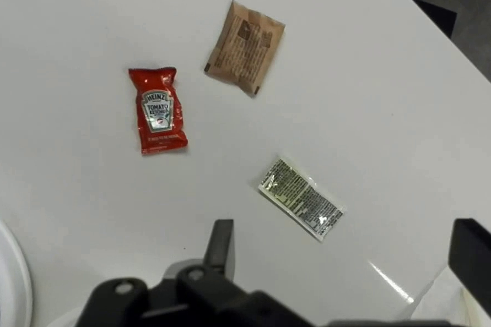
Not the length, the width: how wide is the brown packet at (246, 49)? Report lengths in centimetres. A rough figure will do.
5 centimetres

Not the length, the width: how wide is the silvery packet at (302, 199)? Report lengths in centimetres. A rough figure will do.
4 centimetres

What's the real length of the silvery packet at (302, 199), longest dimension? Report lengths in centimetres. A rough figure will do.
8 centimetres

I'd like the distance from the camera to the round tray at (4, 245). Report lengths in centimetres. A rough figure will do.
33 centimetres

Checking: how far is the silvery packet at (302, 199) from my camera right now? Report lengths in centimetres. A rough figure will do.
36 centimetres

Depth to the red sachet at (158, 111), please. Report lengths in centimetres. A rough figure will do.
33 centimetres

